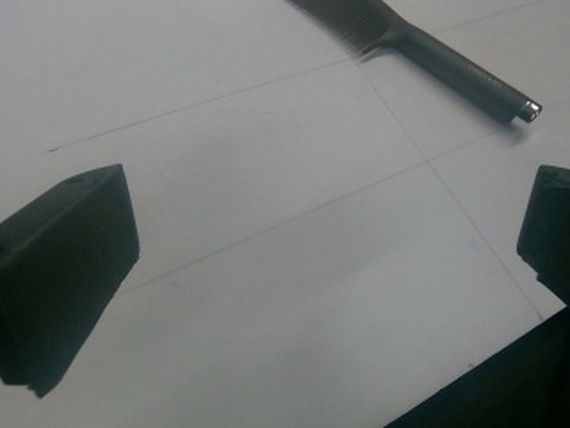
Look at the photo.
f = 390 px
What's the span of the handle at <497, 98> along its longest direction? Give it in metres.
0.102 metres
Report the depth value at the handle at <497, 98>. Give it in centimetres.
24.1 centimetres
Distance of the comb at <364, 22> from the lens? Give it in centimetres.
27.6 centimetres
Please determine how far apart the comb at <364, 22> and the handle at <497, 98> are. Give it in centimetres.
10.8 centimetres
